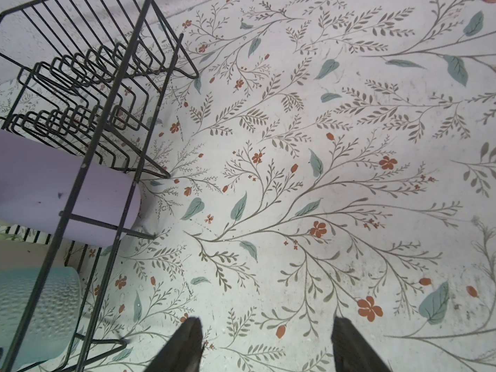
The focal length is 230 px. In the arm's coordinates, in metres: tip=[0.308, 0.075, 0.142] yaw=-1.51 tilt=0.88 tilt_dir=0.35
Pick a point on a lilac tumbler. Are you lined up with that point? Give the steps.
Lilac tumbler: at (3, 176)
Where the gripper would land if it went straight down: (313, 310)
Offset right in the picture: about -0.205 m
Offset up in the picture: about 0.092 m
Picture right, in the arm's axes = (cos(yaw), sin(yaw)) = (cos(-1.51), sin(-1.51)) = (0.061, -0.998)
Picture up, in the arm's axes = (-sin(yaw), cos(yaw)) = (0.998, 0.061)
Move = offset right * picture right + offset up * picture up = -0.205 * (0.061, -0.998) + 0.092 * (0.998, 0.061) = (0.079, 0.210) m
New position = tip + move = (0.308, 0.075) + (0.079, 0.210) = (0.387, 0.285) m
Distance to move = sqrt(0.079^2 + 0.210^2) = 0.224 m
Lined up (within 0.02 m)? 0.224 >= 0.02, so no
